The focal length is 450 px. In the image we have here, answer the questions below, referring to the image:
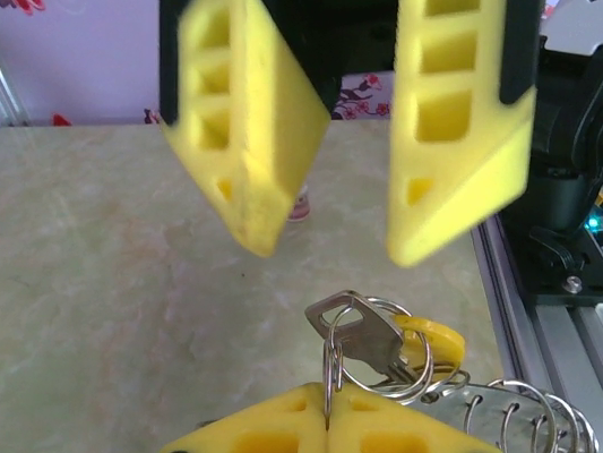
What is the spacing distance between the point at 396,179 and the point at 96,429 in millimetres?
274

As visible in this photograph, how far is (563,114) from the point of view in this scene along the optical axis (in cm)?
29.4

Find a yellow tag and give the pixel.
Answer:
(434, 340)

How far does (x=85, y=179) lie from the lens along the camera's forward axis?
56.7 centimetres

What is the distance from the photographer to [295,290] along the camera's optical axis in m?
0.362

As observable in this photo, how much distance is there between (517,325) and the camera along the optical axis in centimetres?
30.8

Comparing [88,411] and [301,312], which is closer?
[88,411]

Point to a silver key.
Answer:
(370, 335)

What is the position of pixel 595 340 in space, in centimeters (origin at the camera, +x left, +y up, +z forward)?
(-20.0, -7.7, 28.9)

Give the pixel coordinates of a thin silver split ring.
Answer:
(333, 379)

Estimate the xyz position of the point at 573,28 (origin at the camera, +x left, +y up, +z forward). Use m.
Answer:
(-0.186, 0.135, 0.297)

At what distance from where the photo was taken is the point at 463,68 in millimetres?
87

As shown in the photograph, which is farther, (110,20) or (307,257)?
(110,20)

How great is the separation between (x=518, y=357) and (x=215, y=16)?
28.3cm

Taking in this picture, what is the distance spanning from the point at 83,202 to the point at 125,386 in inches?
11.30

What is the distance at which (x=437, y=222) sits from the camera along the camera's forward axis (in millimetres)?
85

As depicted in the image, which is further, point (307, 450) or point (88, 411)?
point (88, 411)

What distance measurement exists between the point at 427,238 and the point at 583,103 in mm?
270

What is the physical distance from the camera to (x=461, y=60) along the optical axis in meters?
0.086

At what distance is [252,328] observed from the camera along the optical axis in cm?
33.2
